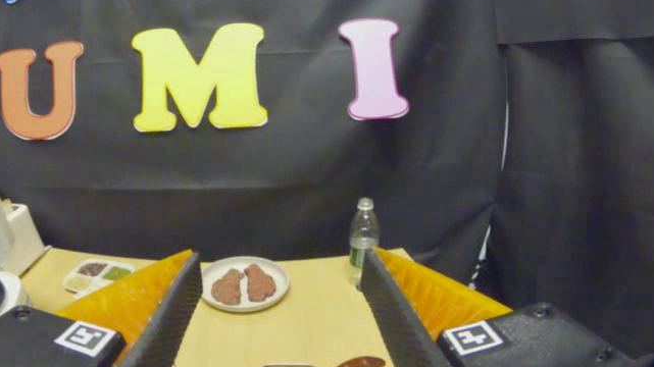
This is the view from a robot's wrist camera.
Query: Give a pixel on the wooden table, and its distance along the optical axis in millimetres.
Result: (317, 326), 588 mm
